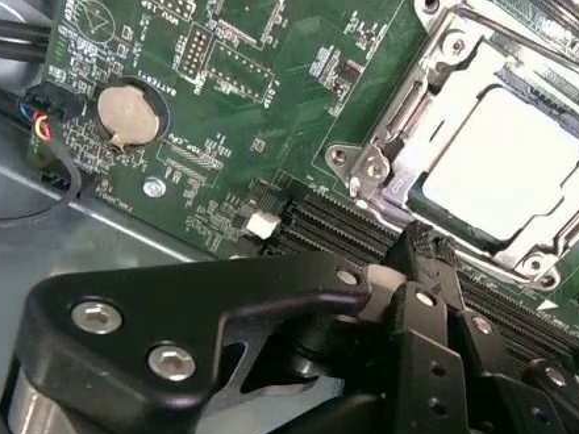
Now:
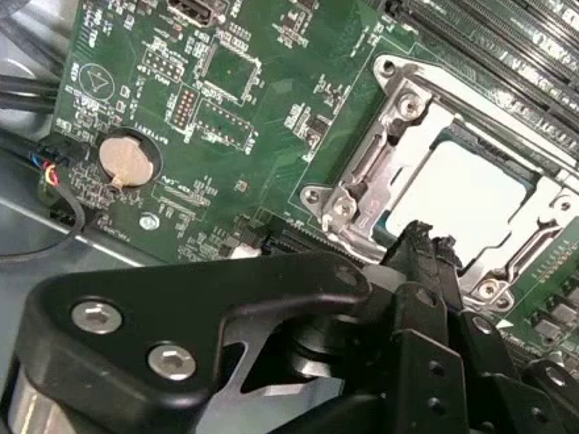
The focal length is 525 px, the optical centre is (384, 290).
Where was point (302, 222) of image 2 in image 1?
[326, 188]
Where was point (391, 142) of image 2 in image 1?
[432, 91]
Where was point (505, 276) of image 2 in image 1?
[554, 250]
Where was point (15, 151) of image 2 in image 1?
[2, 109]
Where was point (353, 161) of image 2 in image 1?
[388, 113]
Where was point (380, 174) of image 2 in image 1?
[419, 128]
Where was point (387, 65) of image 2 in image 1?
out of view
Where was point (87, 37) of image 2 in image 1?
out of view
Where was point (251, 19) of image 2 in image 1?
out of view
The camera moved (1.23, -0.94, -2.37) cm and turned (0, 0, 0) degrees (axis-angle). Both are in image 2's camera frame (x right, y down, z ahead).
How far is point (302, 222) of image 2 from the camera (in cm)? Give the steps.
Same point in image 1: (326, 188)
Lens distortion: small
With the camera's turn undone = (326, 188) rotated by (0, 0, 0) degrees = (326, 188)
Disparity in y = 188 - 222 = -34 px
Pixels from centre = 188 - 290 = -102 px
Depth = (focal length * move down - pixels from centre * move ahead) / disparity = (525 * (-0.94) - (-102) * (-2.37)) / (-34) = (-493.5 - 241.74) / (-34) = -735.24 / (-34) = 21.6 cm
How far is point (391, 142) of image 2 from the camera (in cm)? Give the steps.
Same point in image 1: (432, 91)
Lens distortion: small
With the camera's turn undone = (432, 91) rotated by (0, 0, 0) degrees = (432, 91)
Disparity in y = 91 - 142 = -51 px
Pixels from centre = 91 - 290 = -199 px
Depth = (focal length * move down - pixels from centre * move ahead) / disparity = (525 * (-0.94) - (-199) * (-2.37)) / (-51) = (-493.5 - 471.63) / (-51) = -965.13 / (-51) = 18.9 cm
